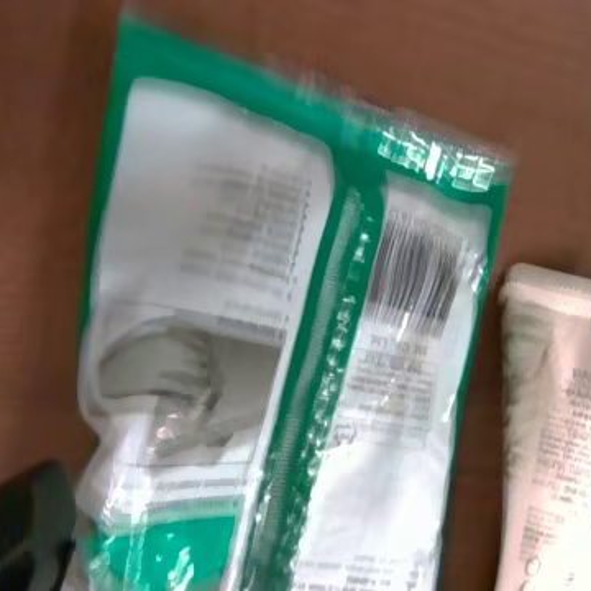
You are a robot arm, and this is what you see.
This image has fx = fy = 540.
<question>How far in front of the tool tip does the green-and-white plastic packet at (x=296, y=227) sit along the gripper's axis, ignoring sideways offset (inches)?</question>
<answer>3.3 inches in the pointing direction.</answer>
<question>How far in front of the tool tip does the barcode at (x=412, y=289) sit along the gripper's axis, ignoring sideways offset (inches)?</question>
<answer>3.7 inches in the pointing direction.</answer>
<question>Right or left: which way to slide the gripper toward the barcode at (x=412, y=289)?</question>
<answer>Easy: right.</answer>
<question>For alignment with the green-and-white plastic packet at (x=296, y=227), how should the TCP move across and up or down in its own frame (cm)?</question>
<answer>The in-plane displacement from the gripper axis to the green-and-white plastic packet at (x=296, y=227) amounts to 1.3 centimetres left and 2.0 centimetres up.</answer>
